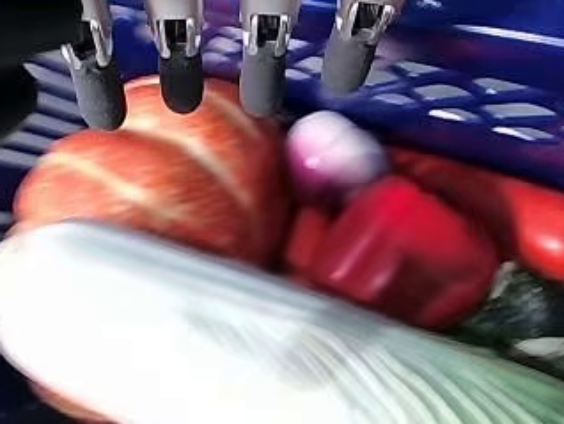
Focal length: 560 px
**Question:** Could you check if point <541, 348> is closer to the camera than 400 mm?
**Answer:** yes

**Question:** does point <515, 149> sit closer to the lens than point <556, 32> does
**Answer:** no

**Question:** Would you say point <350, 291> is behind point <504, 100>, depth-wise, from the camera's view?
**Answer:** yes

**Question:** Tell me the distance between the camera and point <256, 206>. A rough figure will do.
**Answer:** 322 mm

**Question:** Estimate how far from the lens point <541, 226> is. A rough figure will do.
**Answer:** 303 mm

